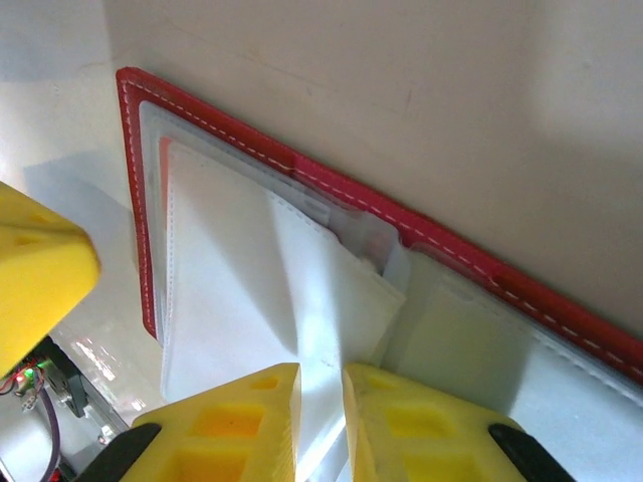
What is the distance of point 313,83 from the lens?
0.235ft

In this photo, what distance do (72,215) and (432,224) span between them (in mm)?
173

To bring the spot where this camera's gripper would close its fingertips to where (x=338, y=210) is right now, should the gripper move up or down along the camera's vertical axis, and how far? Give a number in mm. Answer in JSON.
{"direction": "up", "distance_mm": 39}

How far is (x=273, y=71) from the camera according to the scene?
76mm

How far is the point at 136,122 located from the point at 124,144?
0.02 m

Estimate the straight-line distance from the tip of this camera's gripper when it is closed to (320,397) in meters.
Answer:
0.006

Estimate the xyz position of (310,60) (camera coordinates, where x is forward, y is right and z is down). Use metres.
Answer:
(0.070, -0.002, -0.032)

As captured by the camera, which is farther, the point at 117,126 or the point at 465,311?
the point at 117,126

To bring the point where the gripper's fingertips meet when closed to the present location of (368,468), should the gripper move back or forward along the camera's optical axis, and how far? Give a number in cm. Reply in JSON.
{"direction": "back", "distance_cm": 3.4}

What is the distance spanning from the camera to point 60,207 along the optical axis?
18.5 centimetres

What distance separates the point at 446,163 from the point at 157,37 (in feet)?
0.25

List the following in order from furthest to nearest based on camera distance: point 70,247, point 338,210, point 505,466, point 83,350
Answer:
point 83,350
point 70,247
point 338,210
point 505,466

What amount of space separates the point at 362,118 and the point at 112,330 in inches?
7.77

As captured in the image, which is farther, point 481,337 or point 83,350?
point 83,350

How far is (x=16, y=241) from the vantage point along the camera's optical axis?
0.10m

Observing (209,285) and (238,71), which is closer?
(238,71)

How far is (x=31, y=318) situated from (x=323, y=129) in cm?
8.5

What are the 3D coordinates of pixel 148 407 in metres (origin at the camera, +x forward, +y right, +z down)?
(0.225, -0.099, 0.096)

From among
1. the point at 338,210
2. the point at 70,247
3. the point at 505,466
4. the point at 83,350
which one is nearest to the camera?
the point at 505,466

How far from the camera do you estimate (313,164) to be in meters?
0.08

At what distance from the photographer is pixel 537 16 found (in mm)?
48

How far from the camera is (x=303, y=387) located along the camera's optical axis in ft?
0.33

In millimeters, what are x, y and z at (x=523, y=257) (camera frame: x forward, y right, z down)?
(60, 31, 3)

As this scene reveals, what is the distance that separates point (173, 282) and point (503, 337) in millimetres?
97

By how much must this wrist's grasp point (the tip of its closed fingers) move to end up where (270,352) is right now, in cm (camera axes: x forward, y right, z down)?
(1.0, -1.4, -0.4)

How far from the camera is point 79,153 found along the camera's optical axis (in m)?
0.15

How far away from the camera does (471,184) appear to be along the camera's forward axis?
0.06 metres
